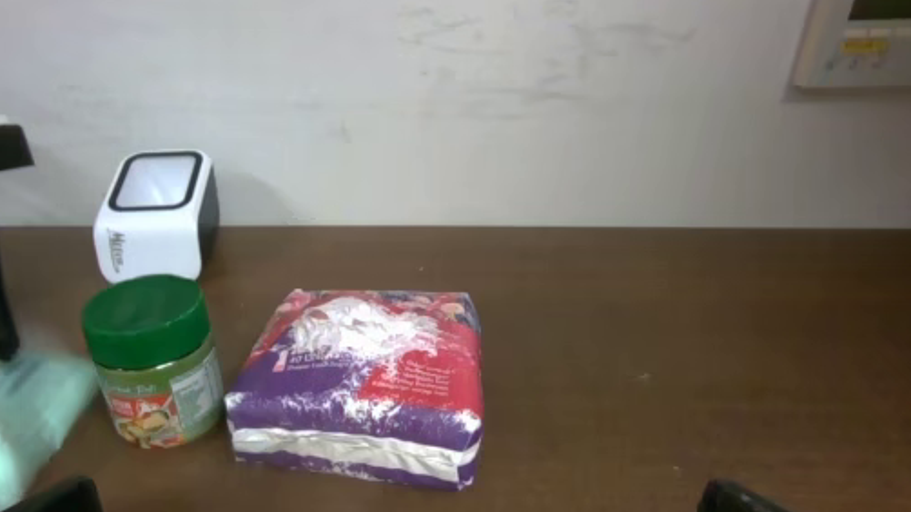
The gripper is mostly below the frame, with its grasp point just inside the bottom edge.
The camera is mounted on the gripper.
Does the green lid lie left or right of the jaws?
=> Left.
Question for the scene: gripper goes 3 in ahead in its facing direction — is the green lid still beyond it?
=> Yes.
